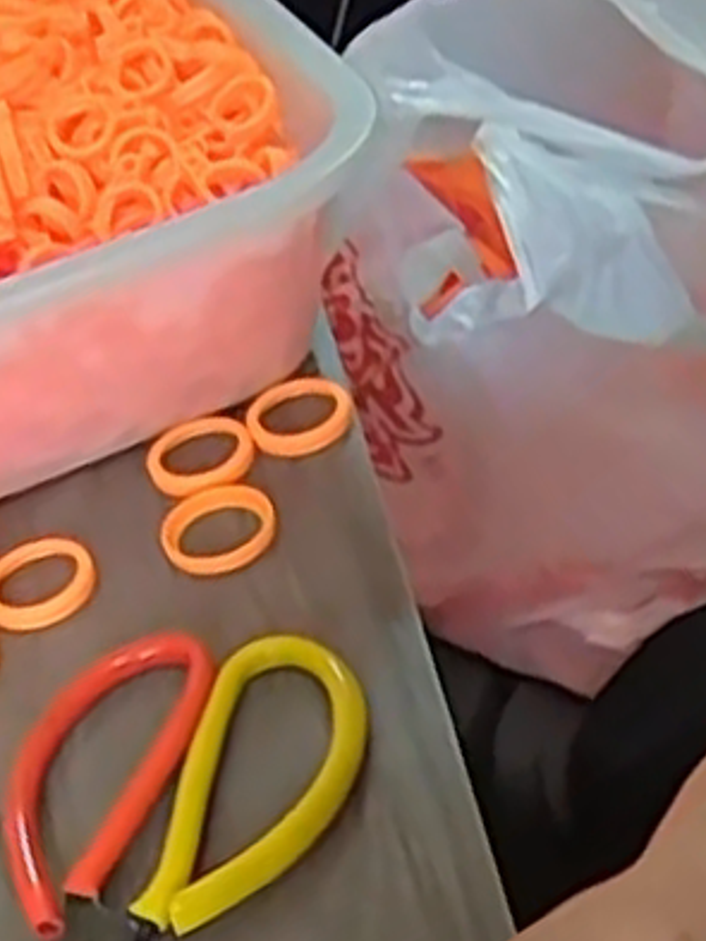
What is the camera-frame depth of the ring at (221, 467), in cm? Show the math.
Edge pixels: (147, 471), (253, 440)
Actual size parallel to the image plane: about 3.6 cm
Size in pixels = sqrt((253 - 147)^2 + (471 - 440)^2) = 110 px
Focal length: about 1490 px
Distance = focal length * actual size / size in pixels = 1490 * 3.6 / 110 = 48.8 cm
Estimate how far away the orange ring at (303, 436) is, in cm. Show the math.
Edge pixels: (244, 417), (355, 417)
Actual size parallel to the image plane: about 3.7 cm
Size in pixels = 355 - 244 = 111 px
Distance = focal length * actual size / size in pixels = 1490 * 3.7 / 111 = 49.7 cm
